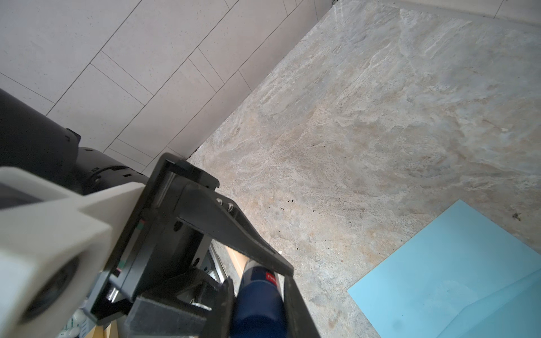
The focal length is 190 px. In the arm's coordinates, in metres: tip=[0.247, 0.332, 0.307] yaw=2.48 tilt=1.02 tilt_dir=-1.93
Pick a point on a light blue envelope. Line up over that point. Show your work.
Light blue envelope: pixel (457, 284)
Where the gripper would land: (258, 290)
Offset right in the picture: about 0.168 m
Offset up in the picture: about 0.003 m
Picture right, in the arm's axes = (cos(yaw), sin(yaw)) = (cos(2.48), sin(2.48)) = (-0.789, 0.614)
Picture up, in the arm's axes = (-sin(yaw), cos(yaw)) = (-0.614, -0.789)
Move = offset right * picture right + offset up * picture up = 0.168 * (-0.789, 0.614) + 0.003 * (-0.614, -0.789) = (-0.134, 0.101) m
Goal = tip + move = (0.247, 0.332) + (-0.134, 0.101) = (0.113, 0.433) m
Length of the move = sqrt((-0.134)^2 + 0.101^2) = 0.168 m
Lined up before moving (within 0.02 m)? 0.168 >= 0.02, so no
